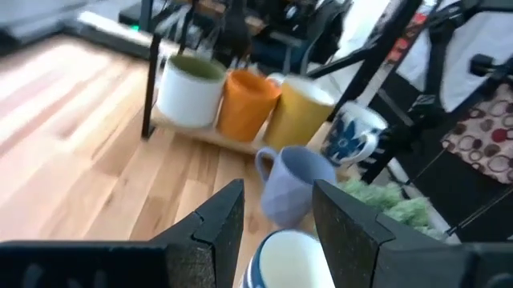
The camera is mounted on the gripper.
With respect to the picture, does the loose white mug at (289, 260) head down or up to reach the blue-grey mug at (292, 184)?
up
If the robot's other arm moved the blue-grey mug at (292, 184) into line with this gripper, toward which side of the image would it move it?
left
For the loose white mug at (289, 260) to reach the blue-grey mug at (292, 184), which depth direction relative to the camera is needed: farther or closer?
farther
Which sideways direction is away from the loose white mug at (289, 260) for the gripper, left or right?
left
